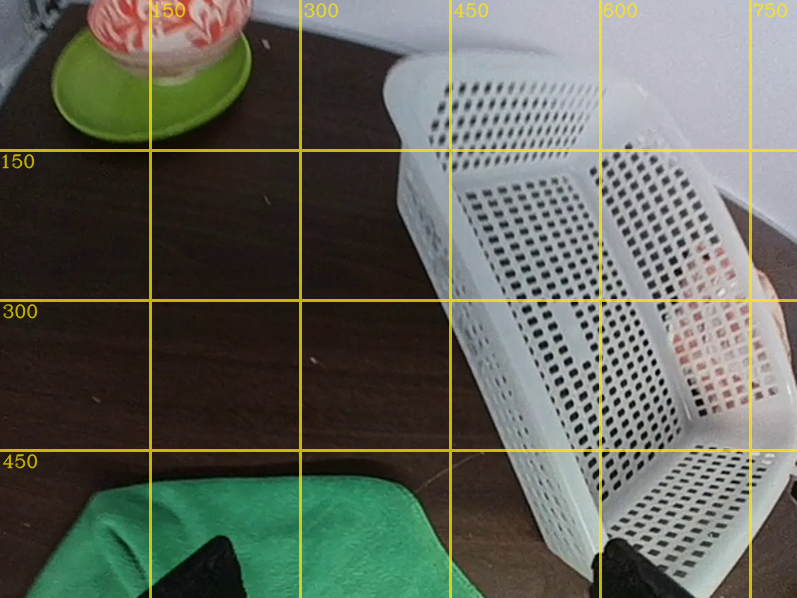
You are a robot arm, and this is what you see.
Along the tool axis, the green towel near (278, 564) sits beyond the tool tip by 8cm.
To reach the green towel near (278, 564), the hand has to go left.
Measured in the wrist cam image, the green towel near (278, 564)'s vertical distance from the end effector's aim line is 12cm down.
